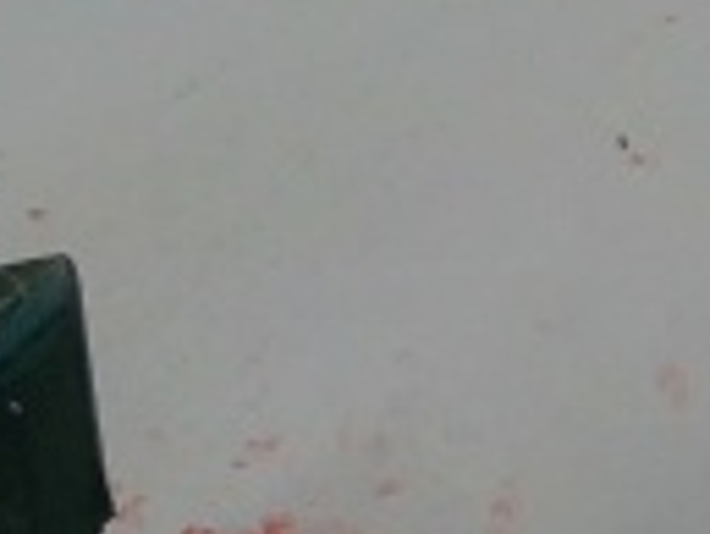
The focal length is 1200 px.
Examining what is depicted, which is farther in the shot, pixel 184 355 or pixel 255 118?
pixel 255 118

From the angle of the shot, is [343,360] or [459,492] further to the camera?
[343,360]

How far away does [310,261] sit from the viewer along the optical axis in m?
0.201

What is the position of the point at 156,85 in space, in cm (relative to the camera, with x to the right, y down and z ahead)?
(-3.8, -3.5, 24.3)

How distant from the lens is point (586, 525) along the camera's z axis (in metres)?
0.156

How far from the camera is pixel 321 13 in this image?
0.247 meters

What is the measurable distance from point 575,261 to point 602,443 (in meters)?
0.035

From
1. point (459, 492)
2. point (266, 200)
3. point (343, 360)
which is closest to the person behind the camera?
point (459, 492)

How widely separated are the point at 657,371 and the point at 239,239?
0.251ft

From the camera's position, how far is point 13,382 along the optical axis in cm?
9.2

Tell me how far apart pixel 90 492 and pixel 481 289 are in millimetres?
96

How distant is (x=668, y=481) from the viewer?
15.7cm

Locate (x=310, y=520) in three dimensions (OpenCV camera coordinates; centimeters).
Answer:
(-0.6, 3.6, 16.6)

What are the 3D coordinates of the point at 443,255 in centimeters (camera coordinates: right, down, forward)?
(1.5, -0.2, 19.5)

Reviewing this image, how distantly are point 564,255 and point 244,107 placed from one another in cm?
7.4

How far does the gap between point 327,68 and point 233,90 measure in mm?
18

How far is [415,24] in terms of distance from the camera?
238 millimetres

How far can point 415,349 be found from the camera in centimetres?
18.3

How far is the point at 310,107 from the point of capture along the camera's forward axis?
228mm

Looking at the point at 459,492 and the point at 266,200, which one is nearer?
the point at 459,492

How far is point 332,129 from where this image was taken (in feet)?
0.729

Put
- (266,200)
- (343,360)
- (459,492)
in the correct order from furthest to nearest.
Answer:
1. (266,200)
2. (343,360)
3. (459,492)
